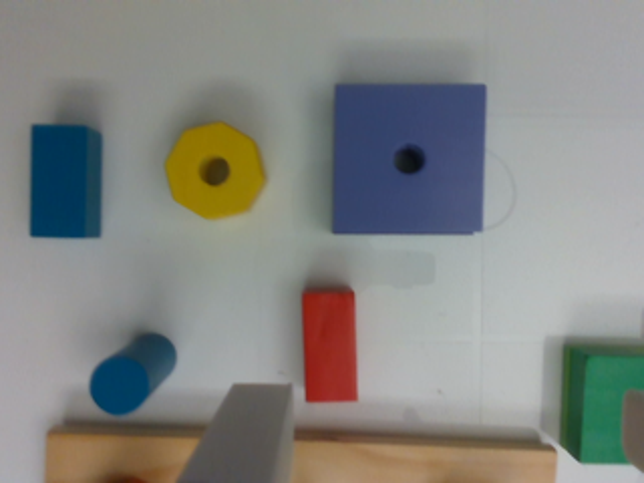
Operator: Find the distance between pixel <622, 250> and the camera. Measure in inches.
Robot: Its depth is about 14.1 inches.
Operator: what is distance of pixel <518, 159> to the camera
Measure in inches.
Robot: Pixel <518, 159> sits about 14.0 inches away.
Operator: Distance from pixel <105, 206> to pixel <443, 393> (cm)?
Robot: Best guess: 22.2 centimeters.
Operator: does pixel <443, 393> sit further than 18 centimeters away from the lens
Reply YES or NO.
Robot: YES.
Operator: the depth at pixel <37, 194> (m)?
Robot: 0.327 meters, roughly.
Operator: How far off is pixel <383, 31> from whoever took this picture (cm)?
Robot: 35.2 centimeters, roughly.
